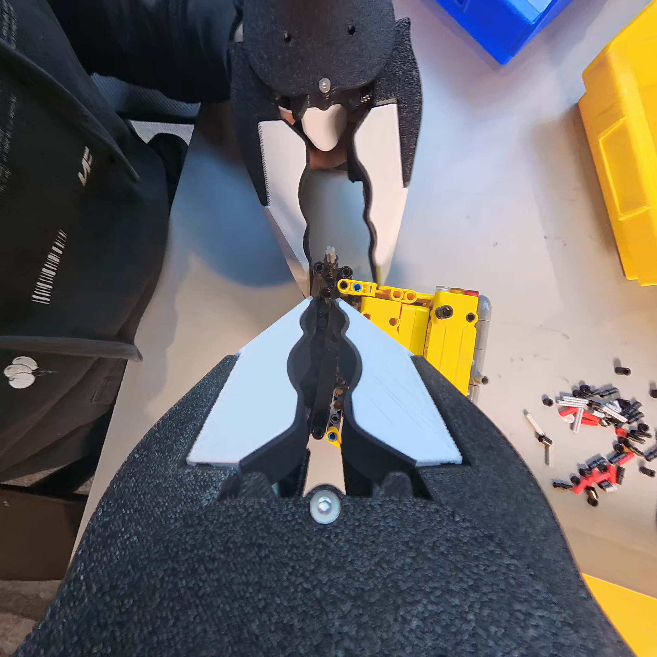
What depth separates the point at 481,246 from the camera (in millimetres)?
271

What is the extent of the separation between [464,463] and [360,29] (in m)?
0.185

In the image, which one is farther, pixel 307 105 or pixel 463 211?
pixel 463 211

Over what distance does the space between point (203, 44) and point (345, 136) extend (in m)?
0.134

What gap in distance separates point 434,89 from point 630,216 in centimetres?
21.4

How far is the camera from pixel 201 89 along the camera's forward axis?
23.9 cm

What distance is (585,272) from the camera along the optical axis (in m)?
0.270

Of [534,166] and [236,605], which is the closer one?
[236,605]

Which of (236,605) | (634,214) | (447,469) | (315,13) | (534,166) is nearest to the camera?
(236,605)

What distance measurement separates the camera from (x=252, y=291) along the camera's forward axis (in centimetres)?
26.6

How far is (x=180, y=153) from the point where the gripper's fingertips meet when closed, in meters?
0.355

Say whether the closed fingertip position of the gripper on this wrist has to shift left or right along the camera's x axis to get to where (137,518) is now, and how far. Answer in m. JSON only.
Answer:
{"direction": "left", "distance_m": 0.037}

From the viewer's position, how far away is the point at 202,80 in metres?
0.227

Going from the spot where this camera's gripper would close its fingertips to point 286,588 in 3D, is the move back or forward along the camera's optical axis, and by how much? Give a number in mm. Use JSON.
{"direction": "back", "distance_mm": 111}

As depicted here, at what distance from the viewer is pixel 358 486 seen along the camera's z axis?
25.1 cm

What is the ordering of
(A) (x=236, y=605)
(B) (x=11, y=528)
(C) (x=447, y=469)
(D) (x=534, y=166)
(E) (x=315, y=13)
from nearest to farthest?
(A) (x=236, y=605)
(C) (x=447, y=469)
(E) (x=315, y=13)
(D) (x=534, y=166)
(B) (x=11, y=528)

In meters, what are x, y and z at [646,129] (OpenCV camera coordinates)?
(0.259, -0.162, 0.225)

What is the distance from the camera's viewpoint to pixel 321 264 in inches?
6.53

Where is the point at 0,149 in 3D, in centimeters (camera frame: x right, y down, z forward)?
(-17.9, -9.8, 15.0)

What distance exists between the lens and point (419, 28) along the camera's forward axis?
11.02 inches

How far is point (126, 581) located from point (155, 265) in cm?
27.6

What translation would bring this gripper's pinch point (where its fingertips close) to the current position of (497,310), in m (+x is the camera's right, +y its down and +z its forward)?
(0.164, -0.003, 0.115)

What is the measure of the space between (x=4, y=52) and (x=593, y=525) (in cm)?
54.3

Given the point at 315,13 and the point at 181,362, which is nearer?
the point at 315,13

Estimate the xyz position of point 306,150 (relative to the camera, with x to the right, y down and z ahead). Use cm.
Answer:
(-1.2, -9.7, 15.0)

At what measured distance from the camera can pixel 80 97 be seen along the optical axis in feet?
0.636

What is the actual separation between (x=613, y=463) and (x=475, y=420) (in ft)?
1.025
